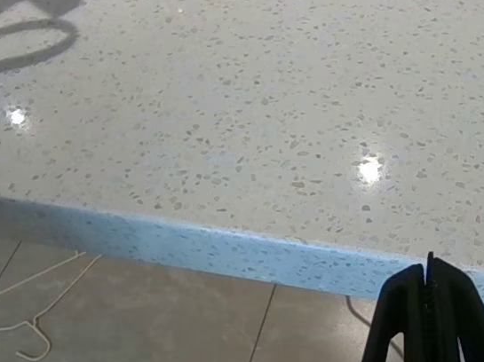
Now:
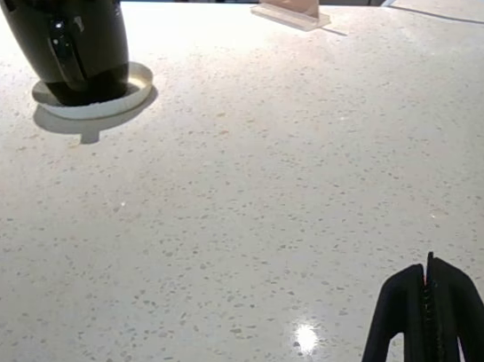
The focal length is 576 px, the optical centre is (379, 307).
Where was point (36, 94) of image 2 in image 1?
out of view
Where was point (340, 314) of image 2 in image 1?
[418, 176]
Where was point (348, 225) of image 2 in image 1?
[438, 64]
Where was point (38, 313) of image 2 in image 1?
[82, 142]
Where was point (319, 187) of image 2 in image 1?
[407, 10]
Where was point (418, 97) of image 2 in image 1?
out of view
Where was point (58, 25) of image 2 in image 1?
out of view
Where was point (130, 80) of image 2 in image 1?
out of view
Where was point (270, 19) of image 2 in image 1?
out of view
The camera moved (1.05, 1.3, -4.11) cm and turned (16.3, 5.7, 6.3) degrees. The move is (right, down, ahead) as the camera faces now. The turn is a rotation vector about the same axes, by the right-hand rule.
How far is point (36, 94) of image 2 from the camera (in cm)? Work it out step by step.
Match in image 1: out of view, so can't triangulate
Depth by eye ~ 49.1 cm
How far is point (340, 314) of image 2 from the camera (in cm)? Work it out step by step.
Match in image 1: (418, 176)
Lens distortion: small
Without the rotation = (418, 176) rotated by (-16.3, -5.7, -6.3) degrees = (355, 342)
Shift in y = 342 - 314 = 28 px
Pixels from centre = 342 - 307 = 35 px
Depth = (focal length * move down - pixels from centre * move ahead) / shift = (576 * 1.3 - 35 * (-4.11)) / 28 = (748.8 - (-143.85)) / 28 = 892.65 / 28 = 31.9 cm
